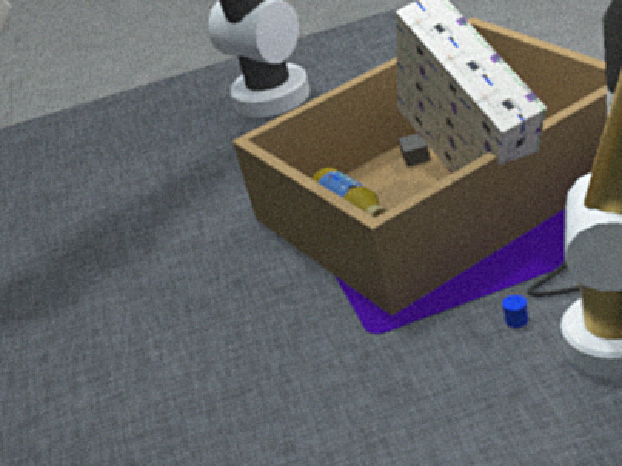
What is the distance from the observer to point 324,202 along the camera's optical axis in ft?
3.883

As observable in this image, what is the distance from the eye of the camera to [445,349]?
1.113m

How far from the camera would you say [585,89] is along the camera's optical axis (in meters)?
1.328

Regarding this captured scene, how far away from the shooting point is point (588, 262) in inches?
37.63

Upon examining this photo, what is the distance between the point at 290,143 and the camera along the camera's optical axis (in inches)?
53.91

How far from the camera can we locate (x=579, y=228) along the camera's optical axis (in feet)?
3.090

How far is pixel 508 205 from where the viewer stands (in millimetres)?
1213

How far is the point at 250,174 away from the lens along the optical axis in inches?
52.72

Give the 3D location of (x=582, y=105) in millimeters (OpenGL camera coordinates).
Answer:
(314, 147, -1223)

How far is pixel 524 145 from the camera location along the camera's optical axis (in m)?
1.176
